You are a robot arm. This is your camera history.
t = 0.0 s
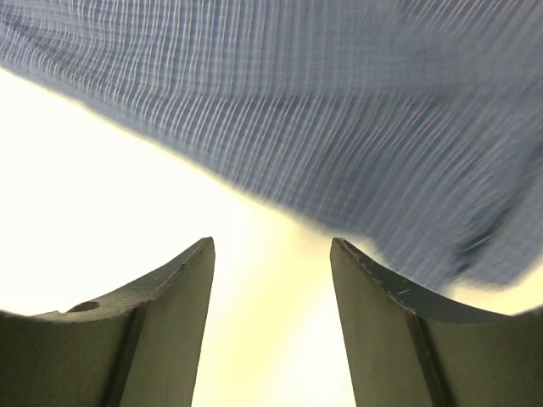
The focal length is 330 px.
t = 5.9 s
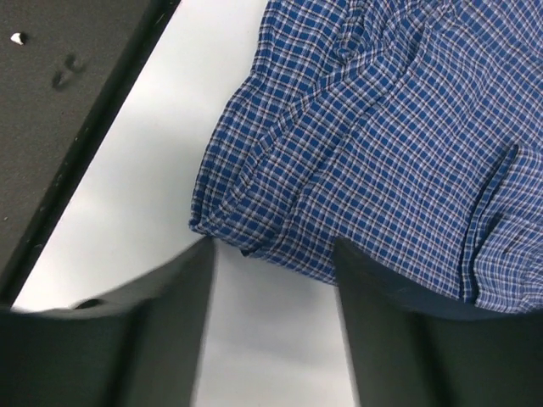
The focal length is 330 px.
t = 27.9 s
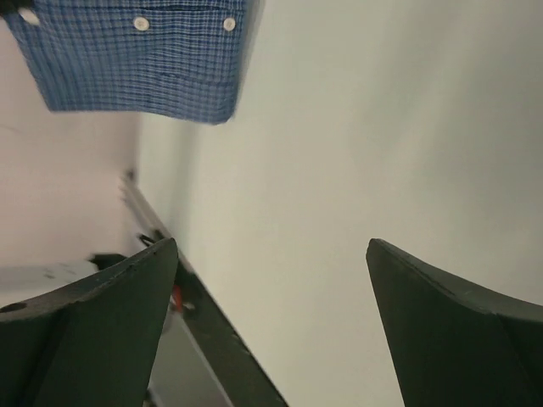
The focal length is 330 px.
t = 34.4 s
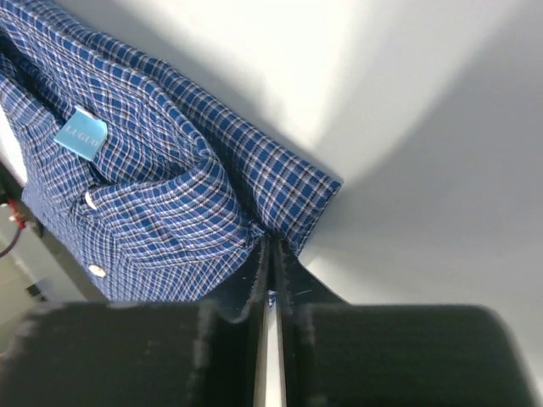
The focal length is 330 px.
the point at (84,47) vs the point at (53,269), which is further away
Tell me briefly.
I think the point at (53,269).
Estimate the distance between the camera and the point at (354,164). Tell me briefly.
The depth is 12.5 cm.
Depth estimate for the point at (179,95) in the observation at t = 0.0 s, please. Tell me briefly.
I'd say 25.2 cm.
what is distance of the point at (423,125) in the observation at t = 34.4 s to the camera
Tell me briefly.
Looks like 10.4 cm.
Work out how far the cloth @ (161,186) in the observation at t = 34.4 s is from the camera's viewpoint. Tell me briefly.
Looks like 15.9 cm.
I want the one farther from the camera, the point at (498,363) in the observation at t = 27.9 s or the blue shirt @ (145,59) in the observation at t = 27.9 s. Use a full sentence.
I think the blue shirt @ (145,59) in the observation at t = 27.9 s.
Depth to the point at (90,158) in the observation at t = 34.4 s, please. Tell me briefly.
That's 19.5 cm.
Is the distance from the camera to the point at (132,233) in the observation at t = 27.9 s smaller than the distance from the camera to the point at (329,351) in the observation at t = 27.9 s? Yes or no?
No.
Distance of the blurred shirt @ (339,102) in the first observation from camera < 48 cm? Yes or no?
Yes.
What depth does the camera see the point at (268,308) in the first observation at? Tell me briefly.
Depth: 28.3 cm.
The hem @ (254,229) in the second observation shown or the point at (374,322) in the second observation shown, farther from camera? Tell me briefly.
The hem @ (254,229) in the second observation shown.
